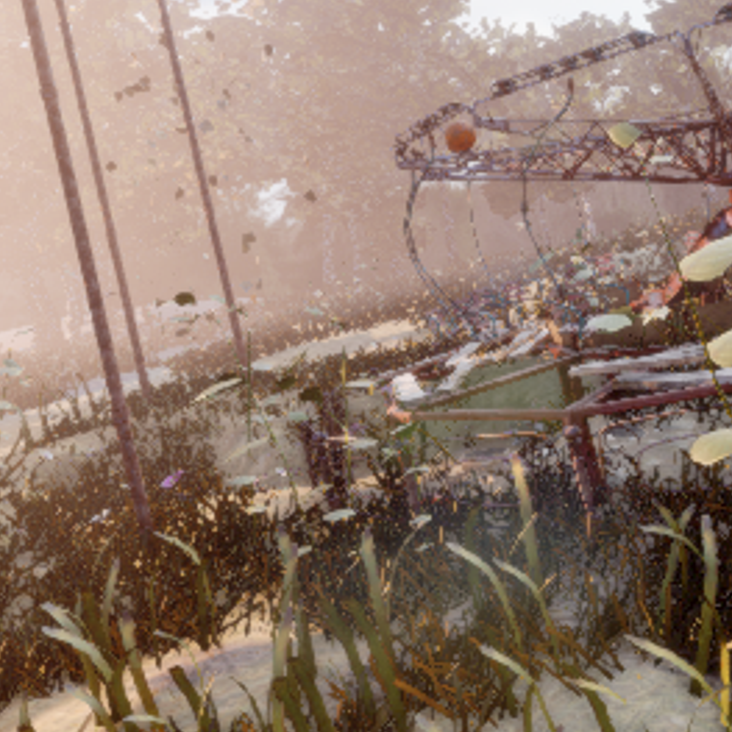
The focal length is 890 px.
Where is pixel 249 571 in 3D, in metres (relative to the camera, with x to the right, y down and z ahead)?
(-1.10, 2.02, 10.34)

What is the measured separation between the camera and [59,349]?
59.0m

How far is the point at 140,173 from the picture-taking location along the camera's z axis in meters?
68.8

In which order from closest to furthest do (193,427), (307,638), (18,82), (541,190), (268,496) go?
1. (307,638)
2. (268,496)
3. (193,427)
4. (541,190)
5. (18,82)

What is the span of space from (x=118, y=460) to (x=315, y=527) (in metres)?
7.33

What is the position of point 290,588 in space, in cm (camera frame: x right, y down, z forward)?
(-41, 135, 628)

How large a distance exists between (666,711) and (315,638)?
3742mm

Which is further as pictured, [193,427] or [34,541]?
[193,427]

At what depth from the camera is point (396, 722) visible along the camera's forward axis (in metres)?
5.19

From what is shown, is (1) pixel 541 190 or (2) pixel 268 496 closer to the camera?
(2) pixel 268 496

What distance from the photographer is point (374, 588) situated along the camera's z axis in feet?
19.9

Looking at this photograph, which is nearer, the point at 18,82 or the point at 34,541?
the point at 34,541

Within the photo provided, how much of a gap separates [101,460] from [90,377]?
30.6m

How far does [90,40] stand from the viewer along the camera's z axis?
70.0m

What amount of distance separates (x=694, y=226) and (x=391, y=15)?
3527 centimetres

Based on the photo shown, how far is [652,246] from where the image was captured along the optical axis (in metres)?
37.2

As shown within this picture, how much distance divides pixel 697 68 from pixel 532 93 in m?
66.3

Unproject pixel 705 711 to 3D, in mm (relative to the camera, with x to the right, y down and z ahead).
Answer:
(1830, 1777, 4885)

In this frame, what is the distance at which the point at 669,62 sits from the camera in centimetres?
6414

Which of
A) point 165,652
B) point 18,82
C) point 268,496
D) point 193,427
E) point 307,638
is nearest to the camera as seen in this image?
point 307,638

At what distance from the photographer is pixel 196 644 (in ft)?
27.5

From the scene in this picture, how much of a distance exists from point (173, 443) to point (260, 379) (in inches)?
106

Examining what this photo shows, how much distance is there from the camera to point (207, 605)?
27.9 feet
